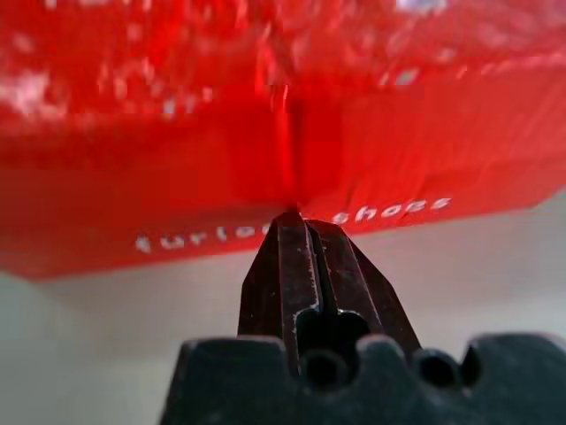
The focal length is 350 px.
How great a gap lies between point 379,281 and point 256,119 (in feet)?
0.141

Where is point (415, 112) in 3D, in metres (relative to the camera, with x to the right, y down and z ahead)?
(0.032, -0.024, 0.082)

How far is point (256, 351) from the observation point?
5.6 centimetres

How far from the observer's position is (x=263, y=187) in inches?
3.75

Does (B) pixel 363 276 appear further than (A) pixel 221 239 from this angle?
No

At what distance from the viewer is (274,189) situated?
3.81 inches

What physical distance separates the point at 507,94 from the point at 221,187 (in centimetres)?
7.7

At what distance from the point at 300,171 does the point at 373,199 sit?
33 mm

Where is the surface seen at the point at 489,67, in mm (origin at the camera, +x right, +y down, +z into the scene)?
(49, -34, 81)

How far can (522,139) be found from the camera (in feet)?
0.335

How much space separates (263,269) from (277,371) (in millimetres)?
25

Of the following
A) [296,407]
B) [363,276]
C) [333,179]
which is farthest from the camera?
[333,179]

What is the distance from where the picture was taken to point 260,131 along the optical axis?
79 mm

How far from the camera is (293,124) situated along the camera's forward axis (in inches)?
3.08

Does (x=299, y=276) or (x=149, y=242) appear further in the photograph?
(x=149, y=242)

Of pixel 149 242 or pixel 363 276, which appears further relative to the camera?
pixel 149 242

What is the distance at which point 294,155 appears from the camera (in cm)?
8.6

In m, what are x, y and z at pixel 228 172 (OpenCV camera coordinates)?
(-0.013, -0.010, 0.089)

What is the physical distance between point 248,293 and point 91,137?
0.055 meters

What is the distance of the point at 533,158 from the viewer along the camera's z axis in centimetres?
11.0

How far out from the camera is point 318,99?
0.246ft

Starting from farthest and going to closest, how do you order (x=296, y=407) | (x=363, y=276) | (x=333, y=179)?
(x=333, y=179)
(x=363, y=276)
(x=296, y=407)
